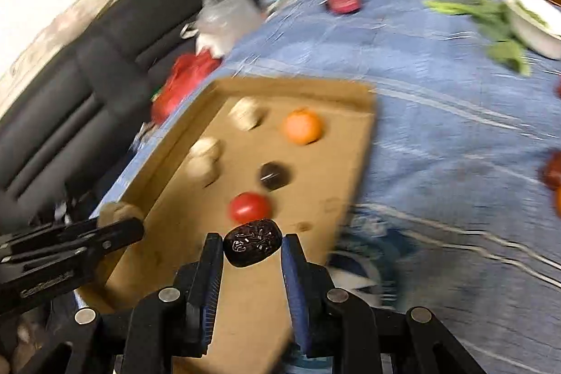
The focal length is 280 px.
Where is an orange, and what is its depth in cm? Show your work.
Location: (302, 124)
Edges: (284, 132), (321, 120)
Size in the image = sqrt((321 - 284)**2 + (132 - 120)**2) = 39 px
Physical size ~ 3.8 cm
Distance = focal length * physical size / size in the image = 280 * 3.8 / 39 = 27.3 cm
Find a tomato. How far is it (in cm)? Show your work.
Location: (249, 206)
Edges: (228, 211), (269, 202)
Size in the image = sqrt((269 - 228)**2 + (211 - 202)**2) = 42 px
Physical size ~ 3.4 cm
Distance = focal length * physical size / size in the image = 280 * 3.4 / 42 = 22.7 cm
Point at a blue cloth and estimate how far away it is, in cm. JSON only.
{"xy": [454, 227], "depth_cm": 17.4}
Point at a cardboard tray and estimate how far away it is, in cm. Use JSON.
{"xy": [251, 334], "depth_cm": 18.7}
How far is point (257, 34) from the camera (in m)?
0.43
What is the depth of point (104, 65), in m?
0.92
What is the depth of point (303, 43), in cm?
37.4
